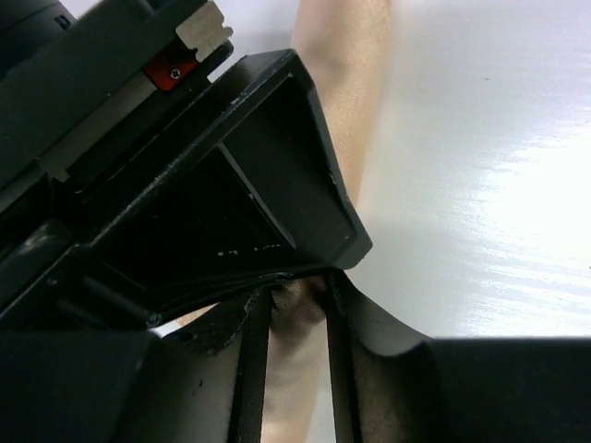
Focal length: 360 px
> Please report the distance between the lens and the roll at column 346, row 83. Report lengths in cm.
It's roughly 13.4 centimeters from the lens.
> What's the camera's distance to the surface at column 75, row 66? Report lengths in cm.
The depth is 6.3 centimeters.
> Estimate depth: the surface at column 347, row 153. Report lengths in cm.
The surface at column 347, row 153 sits about 13.9 centimeters away.
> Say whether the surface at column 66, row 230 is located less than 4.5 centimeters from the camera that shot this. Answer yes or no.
No.
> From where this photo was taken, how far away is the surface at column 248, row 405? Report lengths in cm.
It's about 8.0 centimeters away.
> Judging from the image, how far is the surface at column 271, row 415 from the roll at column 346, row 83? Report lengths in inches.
I get 5.3 inches.
